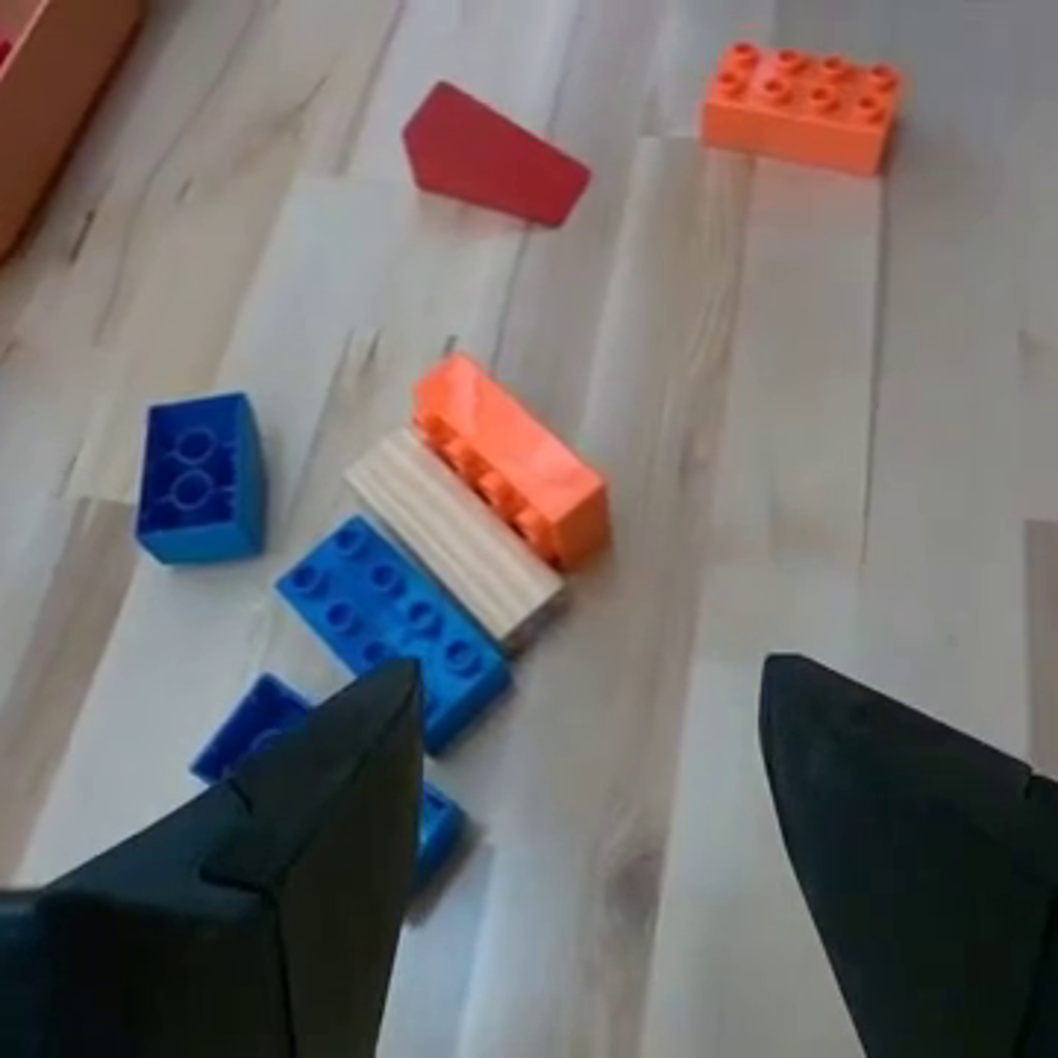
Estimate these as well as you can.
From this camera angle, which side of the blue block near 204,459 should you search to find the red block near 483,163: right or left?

right

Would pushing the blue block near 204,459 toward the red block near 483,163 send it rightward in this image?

yes

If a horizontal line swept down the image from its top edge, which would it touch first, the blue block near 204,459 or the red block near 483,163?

the red block

